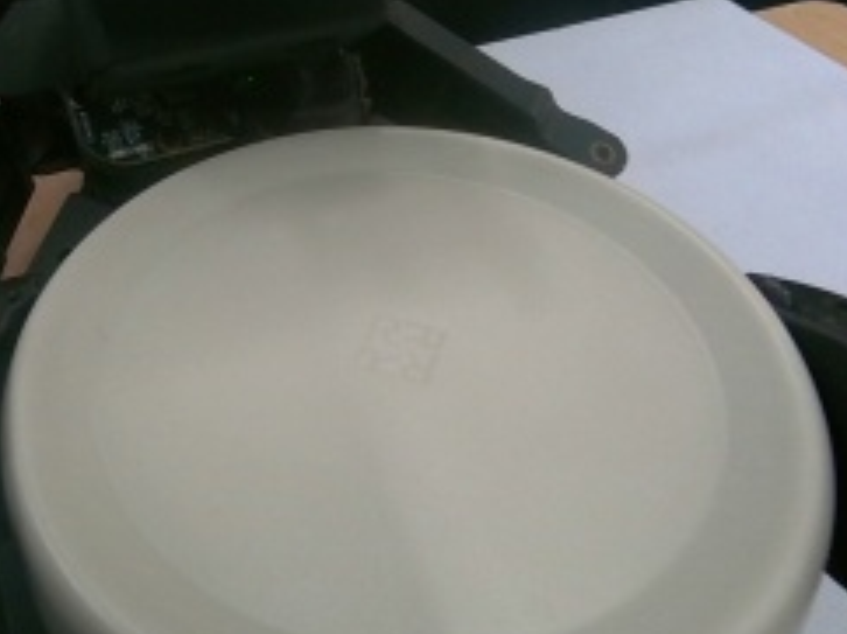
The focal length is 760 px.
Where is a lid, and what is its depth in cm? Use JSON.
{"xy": [418, 443], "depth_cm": 6.8}
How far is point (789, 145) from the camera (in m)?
0.410
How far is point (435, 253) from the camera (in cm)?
8.5
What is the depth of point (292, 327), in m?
0.077
